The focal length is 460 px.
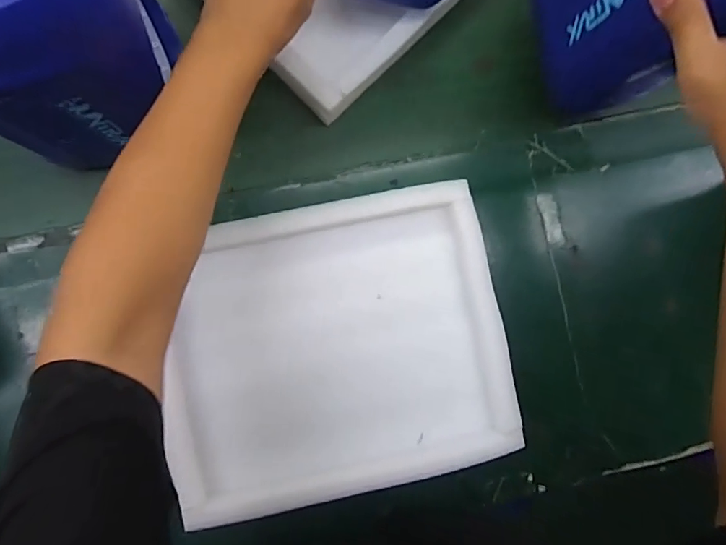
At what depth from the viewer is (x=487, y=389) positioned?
487 millimetres

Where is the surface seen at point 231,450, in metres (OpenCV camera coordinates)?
(-0.138, 0.187, 0.464)

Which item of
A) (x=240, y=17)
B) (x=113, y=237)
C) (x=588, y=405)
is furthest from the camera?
(x=588, y=405)

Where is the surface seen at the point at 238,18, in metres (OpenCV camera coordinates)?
(-0.094, -0.188, 0.349)

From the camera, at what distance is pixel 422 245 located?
50.5cm

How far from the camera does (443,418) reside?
19.32 inches

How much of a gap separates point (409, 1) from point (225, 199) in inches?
10.93

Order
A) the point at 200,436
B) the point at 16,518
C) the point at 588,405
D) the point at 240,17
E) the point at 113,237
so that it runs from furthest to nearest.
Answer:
the point at 588,405, the point at 200,436, the point at 240,17, the point at 113,237, the point at 16,518

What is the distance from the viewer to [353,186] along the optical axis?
0.524m

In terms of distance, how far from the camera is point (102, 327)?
0.945 ft

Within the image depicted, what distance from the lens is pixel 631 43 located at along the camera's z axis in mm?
418

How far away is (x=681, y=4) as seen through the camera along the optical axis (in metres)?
0.337

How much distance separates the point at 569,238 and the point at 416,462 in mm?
310

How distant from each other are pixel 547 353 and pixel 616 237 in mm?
156

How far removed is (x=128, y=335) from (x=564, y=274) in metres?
0.460

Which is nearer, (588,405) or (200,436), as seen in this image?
(200,436)

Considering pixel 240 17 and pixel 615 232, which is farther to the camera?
pixel 615 232

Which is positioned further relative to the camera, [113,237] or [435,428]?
[435,428]

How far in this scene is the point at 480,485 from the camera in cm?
51.3

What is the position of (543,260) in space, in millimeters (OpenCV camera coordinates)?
(211, -12, 546)

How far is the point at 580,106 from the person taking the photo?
0.480 m

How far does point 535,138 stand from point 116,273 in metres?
0.468

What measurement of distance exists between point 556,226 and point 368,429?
12.53 inches
